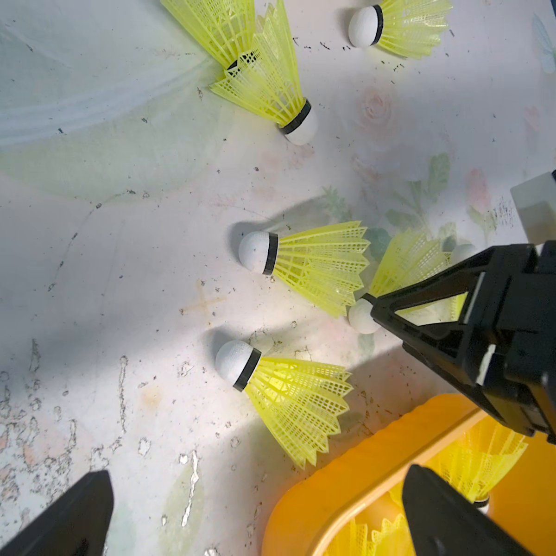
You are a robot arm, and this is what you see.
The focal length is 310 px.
Q: If a gripper meant to grasp the rightmost of the bracketed shuttlecock at (262,84) or the stray shuttlecock at (404,26) in the image slipped onto the other one, which did it end up grasping?
A: the bracketed shuttlecock
Q: To make the stray shuttlecock at (404,26)'s bounding box enclose the bracketed shuttlecock at (262,84) as well, do you extend it on the right or left side?
A: left
